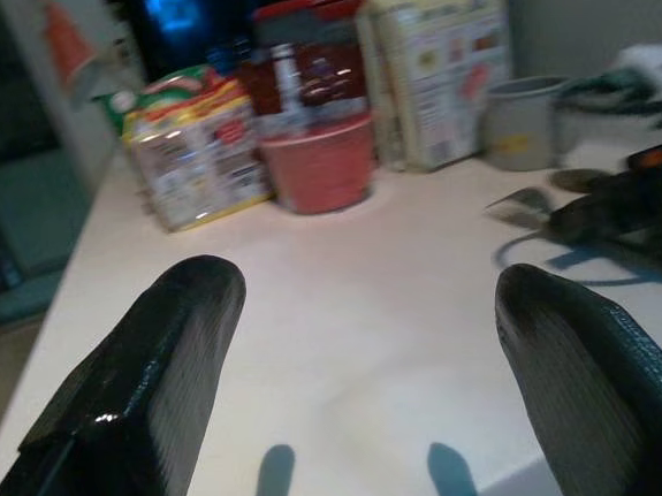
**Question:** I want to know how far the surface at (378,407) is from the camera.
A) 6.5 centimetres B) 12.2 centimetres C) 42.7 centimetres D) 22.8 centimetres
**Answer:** D

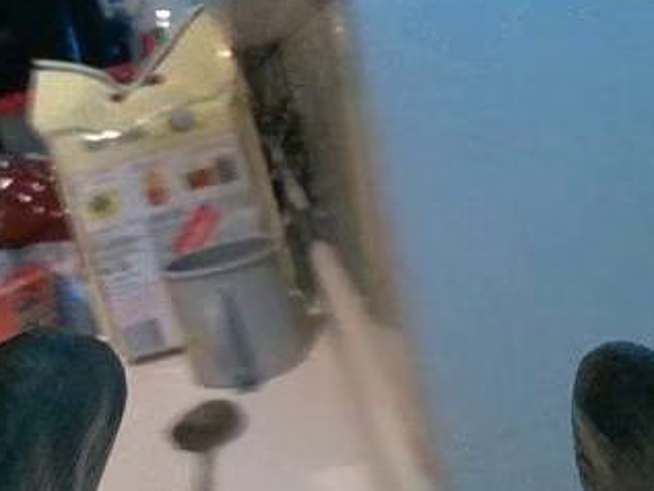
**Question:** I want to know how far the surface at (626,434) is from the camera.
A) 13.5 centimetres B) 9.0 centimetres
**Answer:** B

